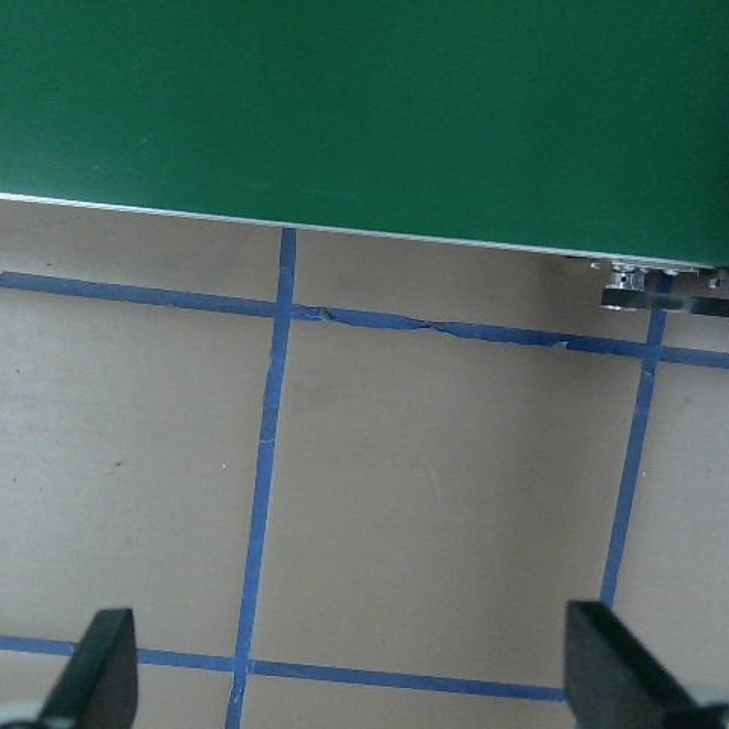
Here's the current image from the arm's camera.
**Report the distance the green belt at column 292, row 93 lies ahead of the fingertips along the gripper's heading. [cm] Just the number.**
21.0

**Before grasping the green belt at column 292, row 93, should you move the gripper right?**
nope

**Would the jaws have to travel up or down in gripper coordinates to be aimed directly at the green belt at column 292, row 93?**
up

